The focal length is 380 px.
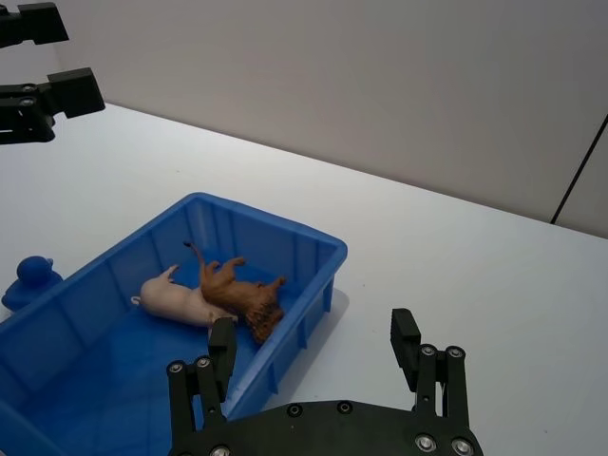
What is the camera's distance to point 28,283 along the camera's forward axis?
34.9cm

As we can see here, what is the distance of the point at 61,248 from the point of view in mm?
437

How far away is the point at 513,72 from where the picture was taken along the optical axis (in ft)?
1.35

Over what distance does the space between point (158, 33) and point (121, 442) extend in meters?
0.61

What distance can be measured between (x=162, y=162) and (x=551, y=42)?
527 millimetres

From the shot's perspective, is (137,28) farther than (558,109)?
Yes

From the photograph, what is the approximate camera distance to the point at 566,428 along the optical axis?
0.28 meters

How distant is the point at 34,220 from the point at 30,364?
10.55 inches

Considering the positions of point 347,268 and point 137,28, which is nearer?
point 347,268

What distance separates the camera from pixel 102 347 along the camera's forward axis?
323 mm

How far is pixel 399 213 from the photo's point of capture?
1.593 feet

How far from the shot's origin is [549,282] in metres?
0.39

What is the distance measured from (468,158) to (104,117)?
65.3cm

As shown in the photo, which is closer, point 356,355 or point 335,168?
point 356,355

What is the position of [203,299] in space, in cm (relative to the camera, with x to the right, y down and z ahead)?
(-8.7, 6.3, 33.2)

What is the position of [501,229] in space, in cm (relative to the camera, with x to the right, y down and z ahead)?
(24.7, 0.1, 46.2)

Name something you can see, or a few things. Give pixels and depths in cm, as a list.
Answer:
- pale pink doll [180,296]: 33.1 cm
- small blue toy [29,276]: 34.7 cm
- blue box [273,219]: 35.5 cm
- reddish-brown doll [244,293]: 32.8 cm

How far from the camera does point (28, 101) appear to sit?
0.526ft
